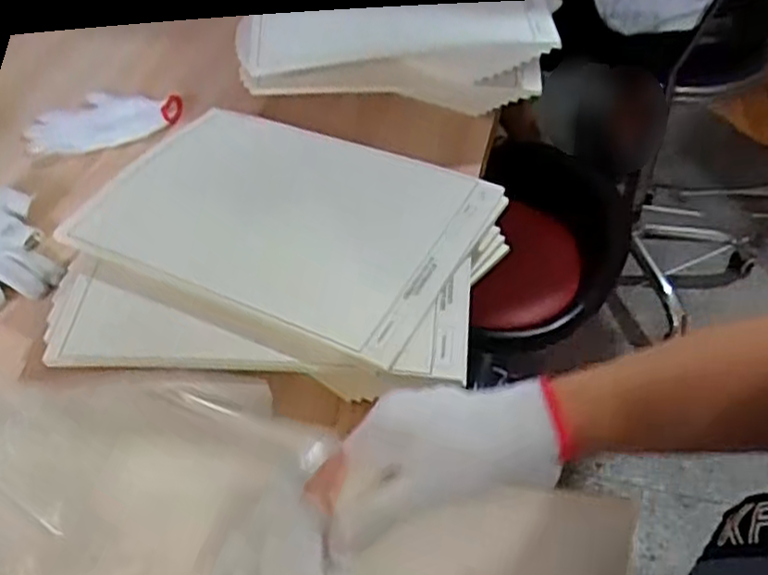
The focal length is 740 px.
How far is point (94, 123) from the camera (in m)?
0.924
